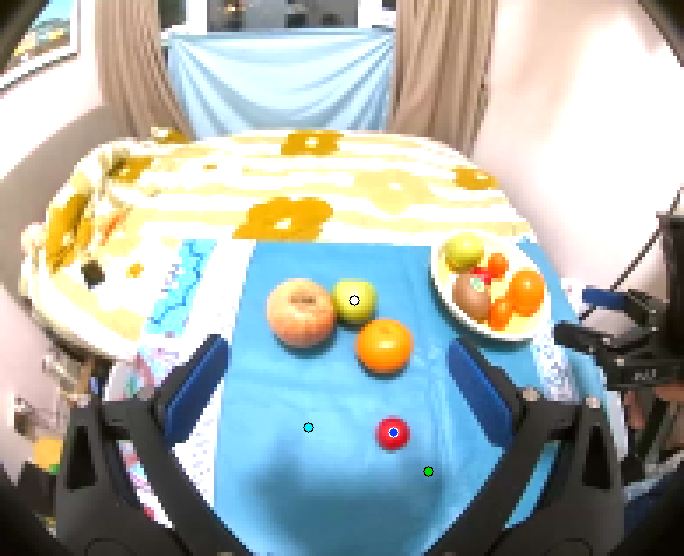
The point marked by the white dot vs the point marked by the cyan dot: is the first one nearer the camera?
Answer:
no
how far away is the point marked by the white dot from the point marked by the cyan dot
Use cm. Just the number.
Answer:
14.3
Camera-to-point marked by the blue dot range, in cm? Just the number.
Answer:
19.9
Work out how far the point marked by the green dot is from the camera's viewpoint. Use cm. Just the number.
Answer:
18.7
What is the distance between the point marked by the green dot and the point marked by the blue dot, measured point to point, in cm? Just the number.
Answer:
6.5
